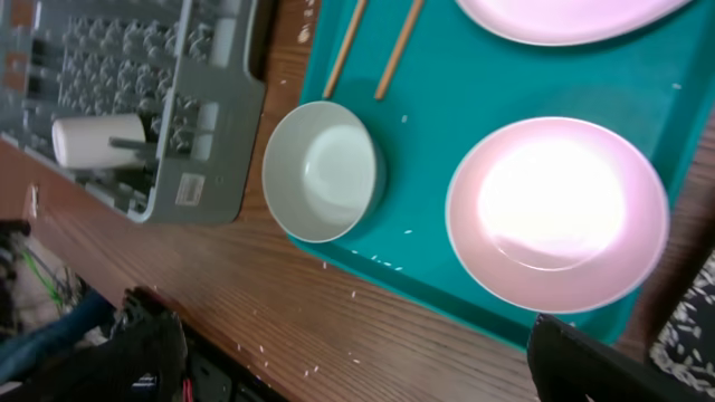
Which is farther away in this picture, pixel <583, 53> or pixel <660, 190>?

pixel <583, 53>

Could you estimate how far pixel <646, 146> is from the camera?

approx. 23.2 cm

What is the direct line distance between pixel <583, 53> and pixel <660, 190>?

approx. 11.3 cm

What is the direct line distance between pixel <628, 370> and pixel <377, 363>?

approx. 29.8 cm

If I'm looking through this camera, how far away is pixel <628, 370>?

approx. 6.4 cm

